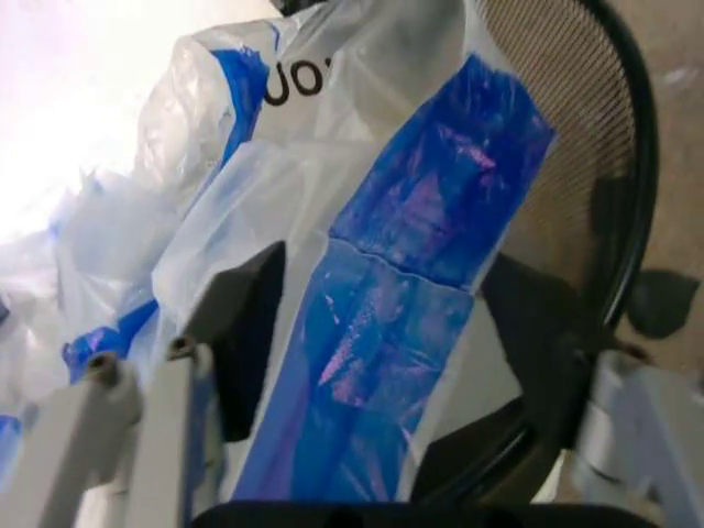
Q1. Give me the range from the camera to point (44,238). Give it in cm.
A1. Looks like 32.5 centimetres.

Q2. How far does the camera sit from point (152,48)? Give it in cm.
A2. The depth is 44.9 centimetres.

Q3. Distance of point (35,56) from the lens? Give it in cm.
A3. Depth: 36.2 centimetres.

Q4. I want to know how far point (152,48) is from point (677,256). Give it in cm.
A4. 66.3 centimetres

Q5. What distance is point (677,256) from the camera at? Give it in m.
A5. 0.414 metres or so.

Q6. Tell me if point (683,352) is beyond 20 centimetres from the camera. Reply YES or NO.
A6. YES

